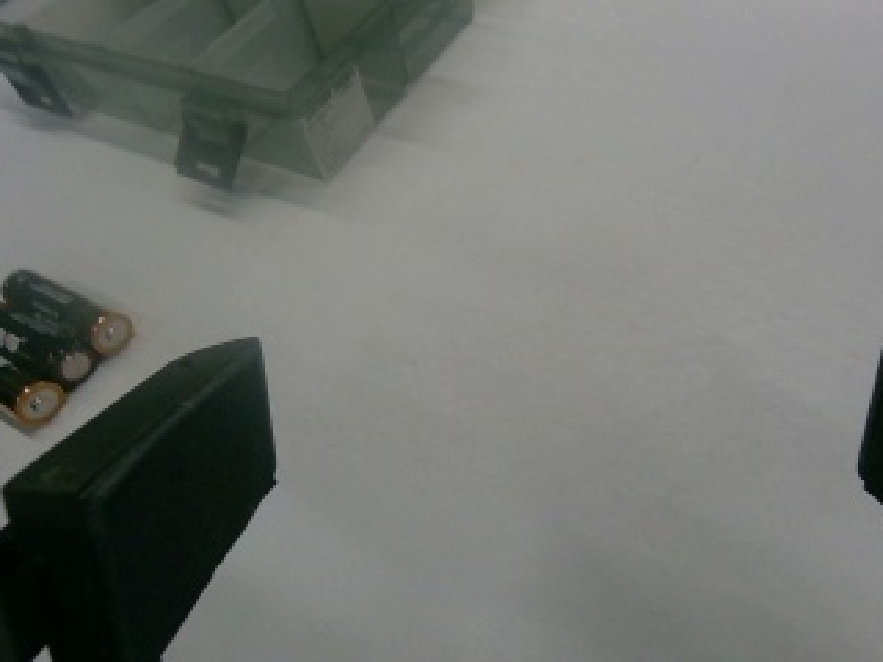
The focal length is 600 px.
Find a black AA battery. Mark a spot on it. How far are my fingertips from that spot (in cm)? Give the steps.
Where the fingertips would meet: at (554, 365), depth ≈ 11.2 cm
Black AA battery: at (26, 337), depth ≈ 19.2 cm
Ahead = object depth − fingertip depth = 19.2 − 11.2 = 8.0 cm
Right of the fingertips ≈ -16.4 cm
Down from the fingertips ≈ -0.4 cm
Total distance = √(ahead² + right² + down²) = √(8.0² + (-16.4)² + (-0.4)²) = 18.3 cm
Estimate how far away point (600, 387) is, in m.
0.18
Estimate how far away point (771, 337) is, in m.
0.18
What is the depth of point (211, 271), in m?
0.22
